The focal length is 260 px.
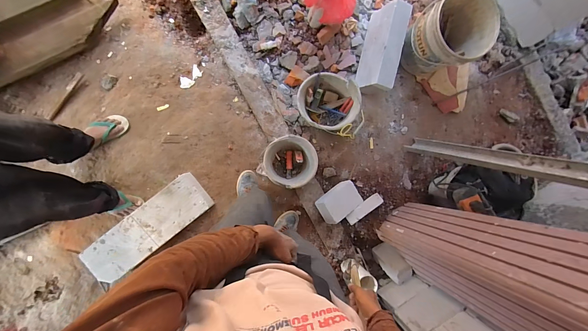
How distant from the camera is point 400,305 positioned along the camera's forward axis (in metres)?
1.19

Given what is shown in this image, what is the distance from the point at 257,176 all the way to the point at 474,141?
127.0 centimetres

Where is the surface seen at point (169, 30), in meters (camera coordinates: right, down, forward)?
(-0.648, -0.703, 1.372)

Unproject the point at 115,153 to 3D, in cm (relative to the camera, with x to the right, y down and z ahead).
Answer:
(-89.1, -6.0, 131.2)

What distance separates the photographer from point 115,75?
1.34m

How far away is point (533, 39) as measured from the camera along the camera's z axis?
1391 mm

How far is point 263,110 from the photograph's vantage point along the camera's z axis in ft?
4.43

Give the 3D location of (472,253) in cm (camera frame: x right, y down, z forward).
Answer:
(53.3, 26.3, 78.4)

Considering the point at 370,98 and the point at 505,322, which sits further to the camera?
the point at 370,98

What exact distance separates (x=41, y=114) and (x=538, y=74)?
2.62m

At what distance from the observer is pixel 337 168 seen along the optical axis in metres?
1.44

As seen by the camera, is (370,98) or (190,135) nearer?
(190,135)

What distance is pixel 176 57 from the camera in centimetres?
137.0

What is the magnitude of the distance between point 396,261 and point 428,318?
0.33 meters

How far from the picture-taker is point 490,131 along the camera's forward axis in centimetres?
156.1

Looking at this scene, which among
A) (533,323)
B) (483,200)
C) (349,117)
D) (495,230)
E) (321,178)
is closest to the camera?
(533,323)

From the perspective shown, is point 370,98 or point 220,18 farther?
point 370,98

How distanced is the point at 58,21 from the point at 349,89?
136.7 cm

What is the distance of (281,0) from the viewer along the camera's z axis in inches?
53.79

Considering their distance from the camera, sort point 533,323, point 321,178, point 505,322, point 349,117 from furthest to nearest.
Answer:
1. point 321,178
2. point 349,117
3. point 505,322
4. point 533,323

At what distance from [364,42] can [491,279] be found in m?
1.19

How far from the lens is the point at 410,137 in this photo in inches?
56.77

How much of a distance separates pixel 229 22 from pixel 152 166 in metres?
0.83
